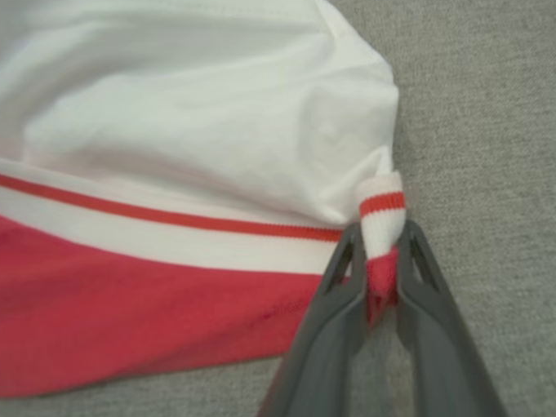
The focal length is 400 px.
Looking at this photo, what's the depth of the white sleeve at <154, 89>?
13.4 centimetres
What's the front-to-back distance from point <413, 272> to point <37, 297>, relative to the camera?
4.9 centimetres
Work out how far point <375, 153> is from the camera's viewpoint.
10.5 centimetres
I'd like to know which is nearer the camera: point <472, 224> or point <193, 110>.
Point <472, 224>
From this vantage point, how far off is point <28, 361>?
12.2 centimetres
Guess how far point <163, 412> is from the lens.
10.5 centimetres
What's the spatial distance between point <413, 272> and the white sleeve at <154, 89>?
9.8 centimetres
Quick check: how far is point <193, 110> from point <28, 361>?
8.0 centimetres
